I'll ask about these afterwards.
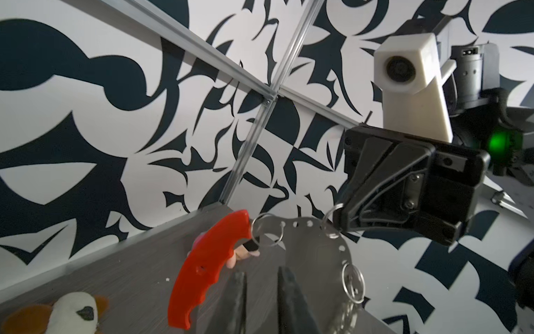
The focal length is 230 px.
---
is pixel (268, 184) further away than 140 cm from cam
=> no
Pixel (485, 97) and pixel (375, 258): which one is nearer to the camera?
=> pixel (485, 97)
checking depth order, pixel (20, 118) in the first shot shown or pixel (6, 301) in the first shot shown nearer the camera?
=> pixel (20, 118) in the first shot shown
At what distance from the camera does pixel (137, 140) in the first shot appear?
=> approx. 43.9 cm
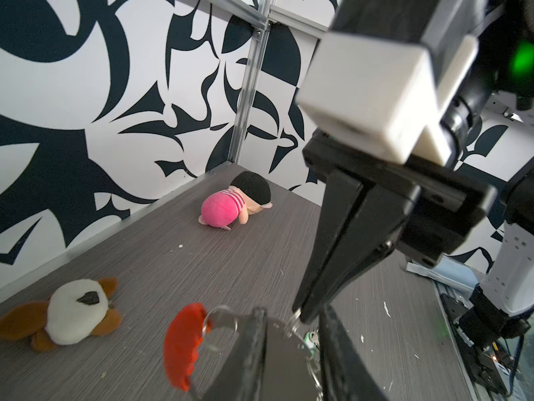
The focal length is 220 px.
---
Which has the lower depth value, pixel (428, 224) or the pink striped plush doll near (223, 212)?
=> pixel (428, 224)
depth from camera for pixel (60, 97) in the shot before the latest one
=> approx. 29.4 cm
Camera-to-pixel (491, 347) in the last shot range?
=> approx. 45.9 cm
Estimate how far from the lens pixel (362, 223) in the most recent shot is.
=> approx. 10.9 cm
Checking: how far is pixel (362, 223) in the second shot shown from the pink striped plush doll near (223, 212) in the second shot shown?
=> approx. 42.0 cm
